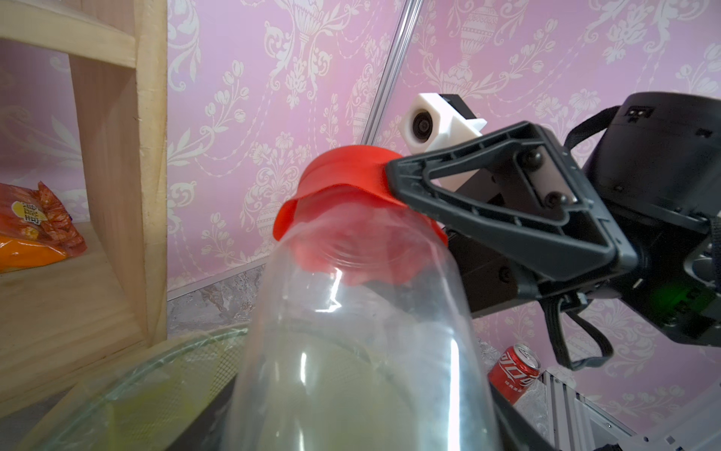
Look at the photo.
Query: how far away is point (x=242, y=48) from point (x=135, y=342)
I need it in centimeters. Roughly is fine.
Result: about 43 cm
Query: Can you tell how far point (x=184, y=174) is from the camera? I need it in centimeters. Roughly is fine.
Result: about 45 cm
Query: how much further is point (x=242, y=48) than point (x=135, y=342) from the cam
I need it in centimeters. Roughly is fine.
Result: about 22 cm
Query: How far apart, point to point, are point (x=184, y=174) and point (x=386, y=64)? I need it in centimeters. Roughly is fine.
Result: about 61 cm
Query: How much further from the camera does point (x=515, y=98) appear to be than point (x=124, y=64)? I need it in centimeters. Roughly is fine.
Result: about 48 cm
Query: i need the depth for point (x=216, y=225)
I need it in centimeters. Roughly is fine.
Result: about 55 cm
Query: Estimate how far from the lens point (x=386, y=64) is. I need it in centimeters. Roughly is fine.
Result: about 74 cm
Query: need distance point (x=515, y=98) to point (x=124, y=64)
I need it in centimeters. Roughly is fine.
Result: about 73 cm
